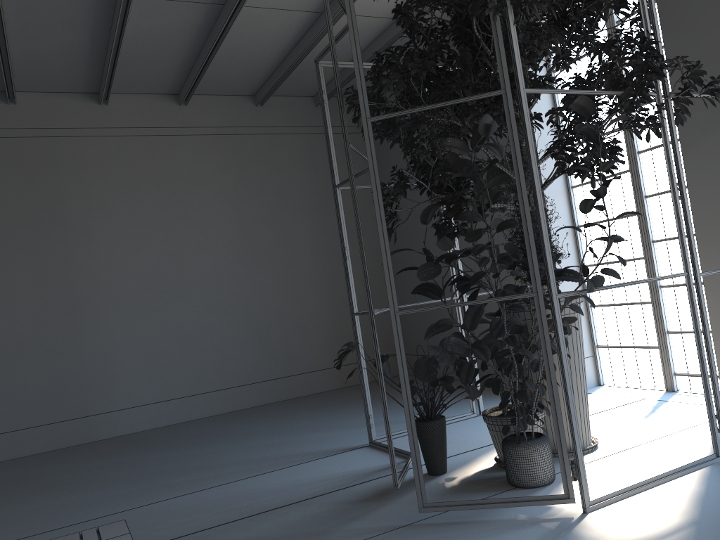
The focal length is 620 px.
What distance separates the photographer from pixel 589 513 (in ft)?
10.6

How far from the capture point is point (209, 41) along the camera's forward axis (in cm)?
680

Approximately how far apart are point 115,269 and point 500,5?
6115 mm

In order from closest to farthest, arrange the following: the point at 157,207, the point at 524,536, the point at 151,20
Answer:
the point at 524,536
the point at 151,20
the point at 157,207

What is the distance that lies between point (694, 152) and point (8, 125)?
289 inches

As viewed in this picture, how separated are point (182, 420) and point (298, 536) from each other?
4.95m

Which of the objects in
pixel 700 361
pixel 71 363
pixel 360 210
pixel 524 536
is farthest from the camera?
pixel 360 210

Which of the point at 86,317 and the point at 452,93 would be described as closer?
the point at 452,93

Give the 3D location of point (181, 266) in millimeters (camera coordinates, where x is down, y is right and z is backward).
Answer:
(-42, -2355, -8208)

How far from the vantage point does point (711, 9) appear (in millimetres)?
4485

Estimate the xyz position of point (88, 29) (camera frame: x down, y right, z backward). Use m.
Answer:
(-2.42, -2.74, -6.28)

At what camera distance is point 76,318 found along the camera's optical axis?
7597mm

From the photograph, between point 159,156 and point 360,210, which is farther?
point 360,210

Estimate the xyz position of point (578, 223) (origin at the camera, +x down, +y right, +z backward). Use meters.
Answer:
(-0.48, 2.30, -6.56)

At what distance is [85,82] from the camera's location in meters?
7.58

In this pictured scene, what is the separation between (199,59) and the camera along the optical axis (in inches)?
286

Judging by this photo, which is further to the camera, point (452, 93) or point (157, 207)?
point (157, 207)

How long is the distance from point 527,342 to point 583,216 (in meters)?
2.66

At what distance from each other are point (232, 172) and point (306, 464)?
4.83 metres

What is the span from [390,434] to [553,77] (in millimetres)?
2538

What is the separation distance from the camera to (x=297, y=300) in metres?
8.88

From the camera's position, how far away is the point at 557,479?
3823 mm

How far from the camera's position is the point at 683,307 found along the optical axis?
558 centimetres
